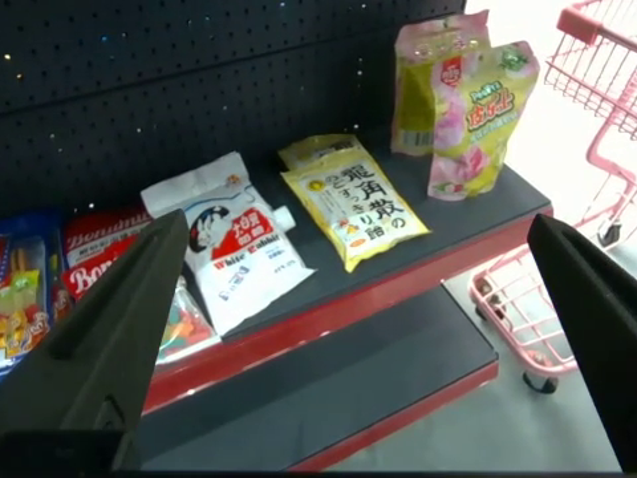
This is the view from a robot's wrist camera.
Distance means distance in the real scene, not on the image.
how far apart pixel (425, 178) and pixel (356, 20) About 25.0 cm apart.
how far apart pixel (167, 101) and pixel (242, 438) About 58.5 cm apart.
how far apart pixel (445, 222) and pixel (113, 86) About 46.4 cm apart.
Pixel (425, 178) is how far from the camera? Its depth is about 67.6 cm.
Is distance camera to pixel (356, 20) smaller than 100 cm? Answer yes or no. Yes.
